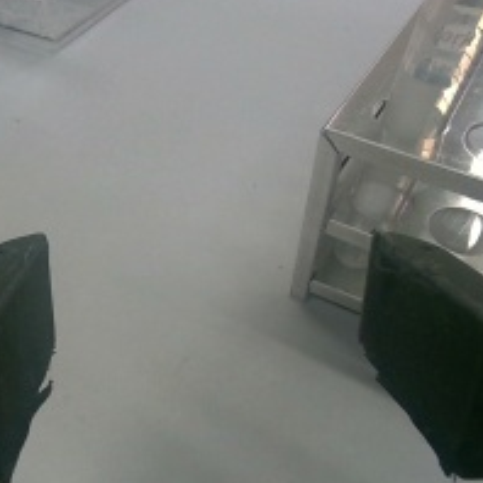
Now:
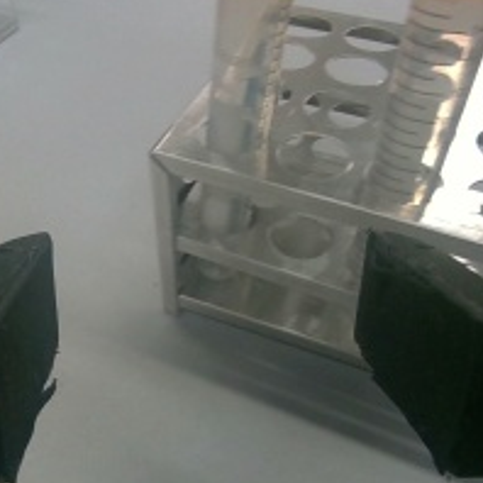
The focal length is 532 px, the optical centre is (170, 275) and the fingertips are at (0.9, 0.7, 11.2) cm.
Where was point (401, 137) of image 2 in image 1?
out of view
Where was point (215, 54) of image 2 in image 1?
[409, 30]
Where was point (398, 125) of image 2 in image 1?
out of view
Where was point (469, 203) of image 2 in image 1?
out of view
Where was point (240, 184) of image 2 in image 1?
[411, 167]
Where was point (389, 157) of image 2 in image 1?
out of view
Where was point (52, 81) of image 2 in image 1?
[169, 51]
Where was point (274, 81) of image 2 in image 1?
[471, 64]
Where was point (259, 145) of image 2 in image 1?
[443, 127]
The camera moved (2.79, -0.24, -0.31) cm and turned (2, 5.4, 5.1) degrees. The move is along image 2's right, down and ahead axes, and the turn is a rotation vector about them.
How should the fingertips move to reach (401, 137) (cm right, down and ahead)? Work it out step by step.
Same point in image 1: out of view, so can't triangulate
Depth by eye ≈ 11.9 cm
Right of the camera = (x − centre x) × depth ÷ focal length = (401 − 170) × 11.9 ÷ 532 = 5.2 cm
Down from the camera = (y − centre y) × depth ÷ focal length = (137 − 275) × 11.9 ÷ 532 = -3.1 cm
Offset = (right, down, depth) − fingertips = (5.2, -3.1, 11.9) − (0.9, 0.7, 11.2) = (4.3, -3.8, 0.7) cm
Between the fingers? no
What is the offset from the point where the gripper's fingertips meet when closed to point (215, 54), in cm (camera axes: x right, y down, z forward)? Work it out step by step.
Same point in image 1: (409, 30)
Lens distortion: small
Corrected for the turn = (409, 30) rotated by (-2, -5.4, -5.1) degrees = (328, 43)
Parallax in x = 328 − 215 = 113 px
Pixels from centre = 328 − 170 = 158 px
Depth = (focal length × move right − pixels from centre × move ahead) ÷ parallax = (532 × 2.79 − 158 × (-0.31)) ÷ 113 = (1484.28 − (-48.98)) ÷ 113 = 1533.26 ÷ 113 = 13.6 cm
Right of the camera = (x − centre x) × depth ÷ focal length = (215 − 170) × 13.6 ÷ 532 = 1.2 cm
Down from the camera = (y − centre y) × depth ÷ focal length = (54 − 275) × 13.6 ÷ 532 = -5.6 cm
Offset = (right, down, depth) − fingertips = (1.2, -5.6, 13.6) − (0.9, 0.7, 11.2) = (0.3, -6.3, 2.4) cm
Between the fingers? no
